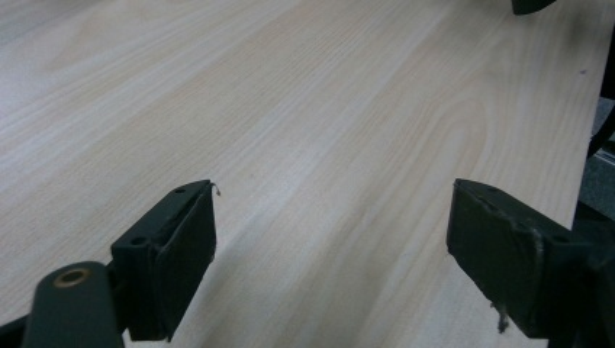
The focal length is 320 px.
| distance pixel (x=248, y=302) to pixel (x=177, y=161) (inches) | 2.6 |
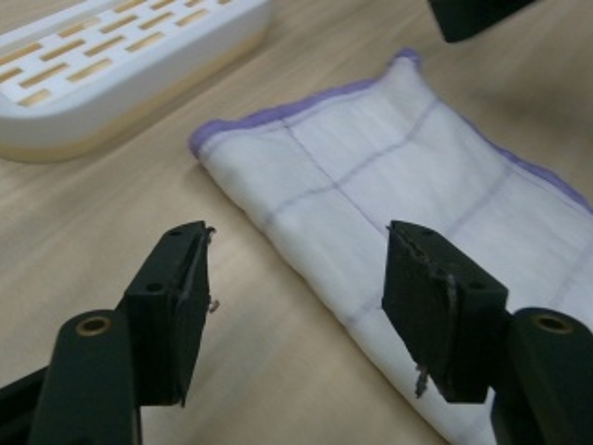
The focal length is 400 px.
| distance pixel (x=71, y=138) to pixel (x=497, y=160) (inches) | 7.6 |
